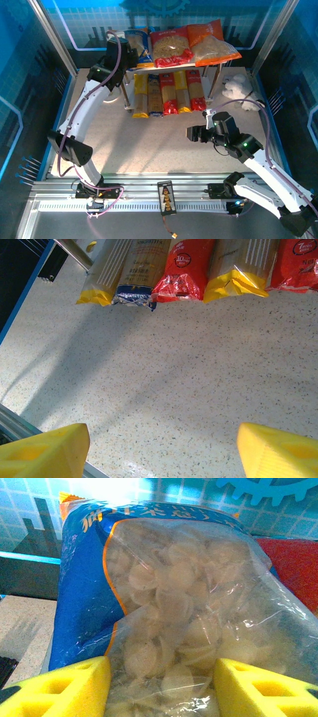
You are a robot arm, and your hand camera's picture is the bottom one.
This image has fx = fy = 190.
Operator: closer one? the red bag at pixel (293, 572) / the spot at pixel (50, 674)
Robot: the spot at pixel (50, 674)
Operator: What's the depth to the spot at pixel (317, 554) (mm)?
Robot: approx. 159 mm
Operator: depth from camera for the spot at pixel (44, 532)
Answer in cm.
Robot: approx. 40 cm
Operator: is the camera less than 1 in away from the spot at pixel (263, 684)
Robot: no
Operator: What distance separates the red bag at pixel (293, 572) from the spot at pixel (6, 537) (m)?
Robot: approx. 0.52 m
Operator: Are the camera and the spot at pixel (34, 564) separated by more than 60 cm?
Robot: no
